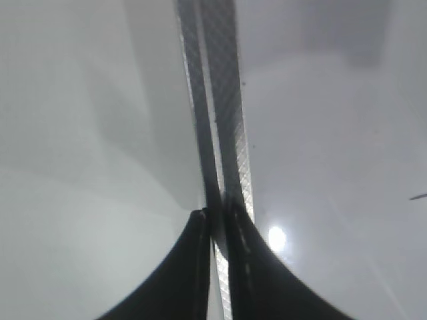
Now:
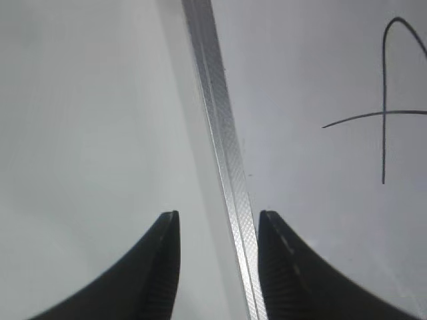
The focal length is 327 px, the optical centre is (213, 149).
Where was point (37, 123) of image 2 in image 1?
out of view
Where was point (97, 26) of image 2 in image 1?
out of view
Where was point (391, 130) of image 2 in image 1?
out of view
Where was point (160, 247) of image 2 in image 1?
on the gripper
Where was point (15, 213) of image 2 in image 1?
out of view
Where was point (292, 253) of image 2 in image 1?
on the gripper
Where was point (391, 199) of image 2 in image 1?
out of view
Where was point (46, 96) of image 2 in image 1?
out of view
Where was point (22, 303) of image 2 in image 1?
out of view
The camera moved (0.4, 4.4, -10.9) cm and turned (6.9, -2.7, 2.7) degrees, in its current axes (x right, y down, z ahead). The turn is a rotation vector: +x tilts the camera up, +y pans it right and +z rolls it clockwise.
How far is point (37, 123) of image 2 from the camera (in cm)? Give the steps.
Same point in image 1: out of view, so can't triangulate
Depth ≈ 21.8 cm
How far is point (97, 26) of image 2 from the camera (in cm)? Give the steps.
Same point in image 1: out of view, so can't triangulate
Depth ≈ 20.2 cm
